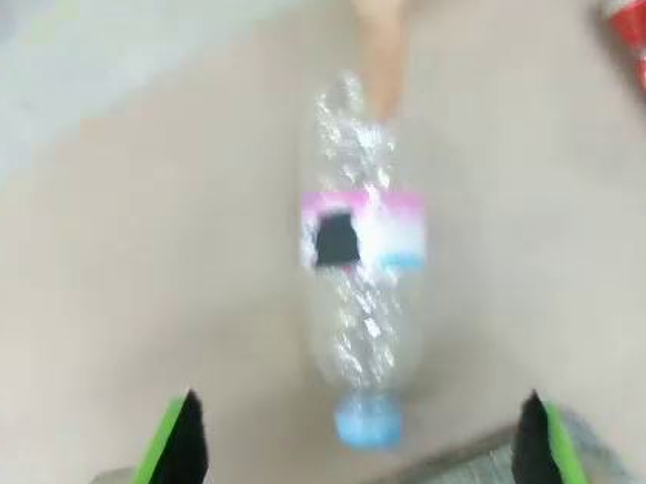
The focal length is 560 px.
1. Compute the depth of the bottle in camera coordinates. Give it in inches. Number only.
9.3
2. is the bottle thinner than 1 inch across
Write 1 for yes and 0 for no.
0
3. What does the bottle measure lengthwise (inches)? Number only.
6.5
